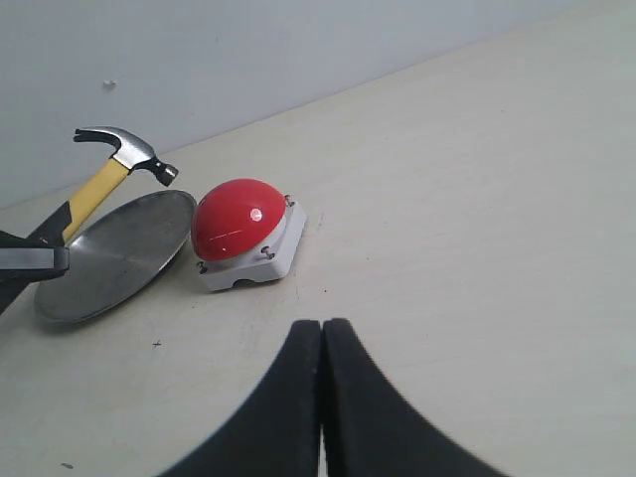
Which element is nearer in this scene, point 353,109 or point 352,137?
point 352,137

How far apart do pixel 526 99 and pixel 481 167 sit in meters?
0.105

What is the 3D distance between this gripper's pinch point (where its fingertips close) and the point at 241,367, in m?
0.263

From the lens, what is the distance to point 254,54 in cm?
67.1

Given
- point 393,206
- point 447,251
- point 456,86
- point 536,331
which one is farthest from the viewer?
point 456,86

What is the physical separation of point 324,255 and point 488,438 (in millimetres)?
204

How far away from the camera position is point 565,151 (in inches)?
15.53

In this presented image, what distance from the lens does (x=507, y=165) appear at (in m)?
0.412

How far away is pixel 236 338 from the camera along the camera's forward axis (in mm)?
391

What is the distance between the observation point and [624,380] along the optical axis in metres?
0.247

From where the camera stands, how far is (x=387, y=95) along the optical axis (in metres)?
0.614

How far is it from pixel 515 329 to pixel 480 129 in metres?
0.236

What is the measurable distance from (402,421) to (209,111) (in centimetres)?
71.5

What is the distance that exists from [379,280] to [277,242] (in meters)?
0.094

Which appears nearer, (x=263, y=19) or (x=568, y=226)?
(x=568, y=226)

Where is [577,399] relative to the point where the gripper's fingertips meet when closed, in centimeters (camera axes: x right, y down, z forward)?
(13.0, 5.7, 12.9)

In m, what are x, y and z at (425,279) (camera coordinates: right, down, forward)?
(0.078, 0.043, 0.353)

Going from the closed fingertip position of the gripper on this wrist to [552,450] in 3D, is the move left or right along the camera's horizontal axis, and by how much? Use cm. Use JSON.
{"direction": "right", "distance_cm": 11.1}

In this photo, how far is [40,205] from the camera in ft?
2.821

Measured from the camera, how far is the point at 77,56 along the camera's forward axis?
0.708 m

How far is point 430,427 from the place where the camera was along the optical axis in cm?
7.4

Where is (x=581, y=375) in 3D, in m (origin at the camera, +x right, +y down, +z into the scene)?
(0.138, 0.081, 0.258)

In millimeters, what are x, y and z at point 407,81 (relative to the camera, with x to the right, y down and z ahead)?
(115, -174, 619)

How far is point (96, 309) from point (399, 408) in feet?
1.571

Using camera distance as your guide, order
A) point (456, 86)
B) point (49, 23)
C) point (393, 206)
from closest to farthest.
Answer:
point (393, 206)
point (456, 86)
point (49, 23)

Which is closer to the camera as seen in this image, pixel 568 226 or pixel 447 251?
pixel 568 226

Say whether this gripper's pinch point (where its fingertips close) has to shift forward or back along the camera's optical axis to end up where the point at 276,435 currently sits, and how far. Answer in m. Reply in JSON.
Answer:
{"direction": "back", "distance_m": 0.050}
